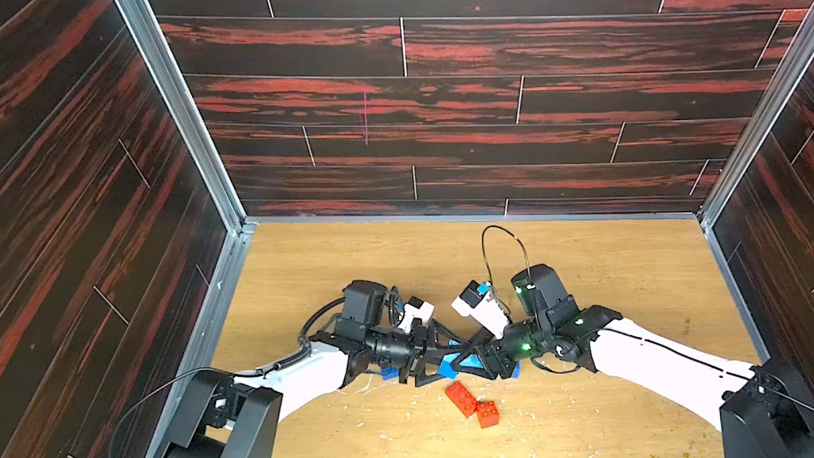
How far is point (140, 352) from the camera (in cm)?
89.6
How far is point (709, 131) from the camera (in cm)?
106.3
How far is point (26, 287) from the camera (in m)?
0.649
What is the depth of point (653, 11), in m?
0.858
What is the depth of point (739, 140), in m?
1.072
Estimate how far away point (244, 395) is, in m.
0.507
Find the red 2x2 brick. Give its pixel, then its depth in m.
(488, 414), 0.873 m
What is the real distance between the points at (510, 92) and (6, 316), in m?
0.866
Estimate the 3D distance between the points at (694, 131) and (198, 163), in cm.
108.2
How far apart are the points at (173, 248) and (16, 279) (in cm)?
36.0
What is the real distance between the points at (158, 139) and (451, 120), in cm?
57.5
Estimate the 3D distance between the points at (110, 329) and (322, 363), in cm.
44.5
